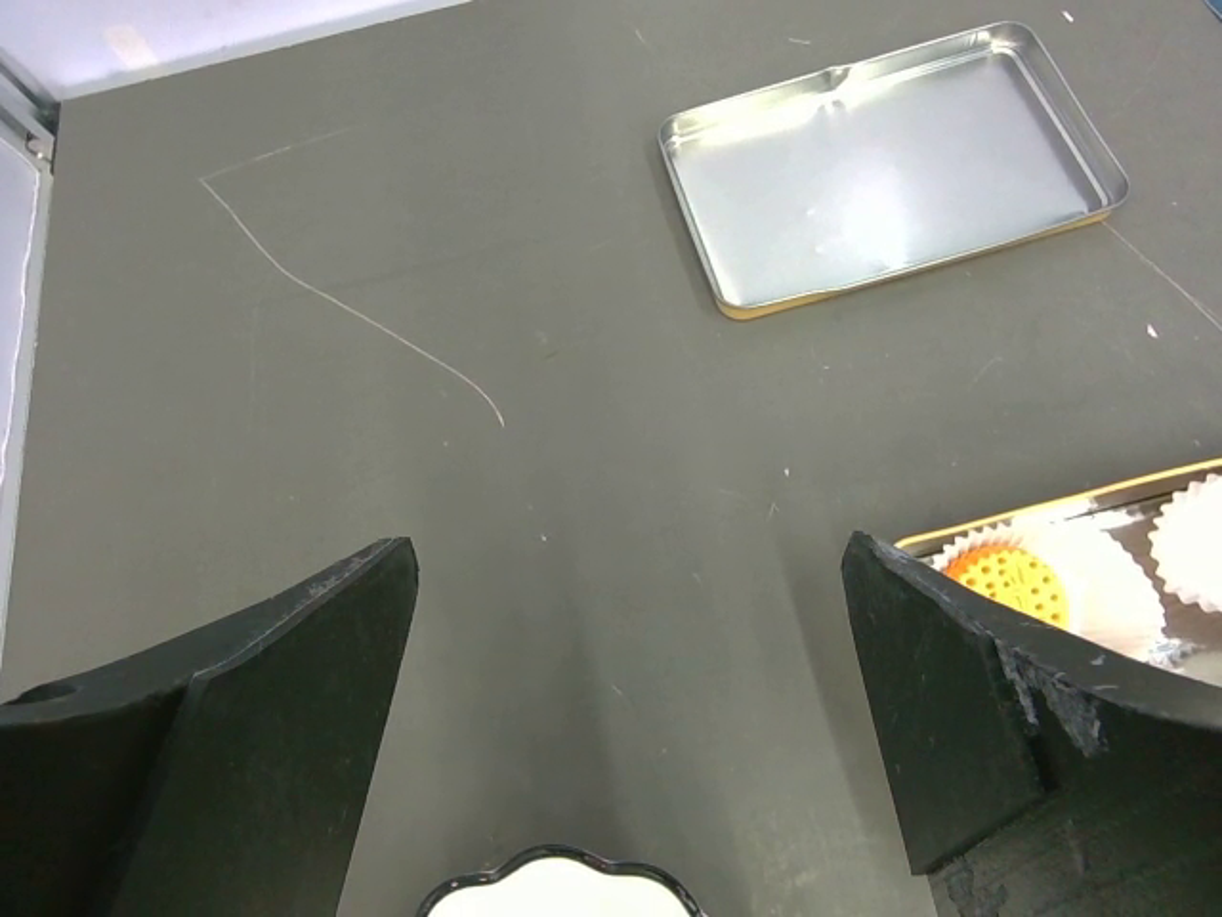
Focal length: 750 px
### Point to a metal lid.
888,172

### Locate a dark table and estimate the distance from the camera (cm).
478,574, 31.4 cm

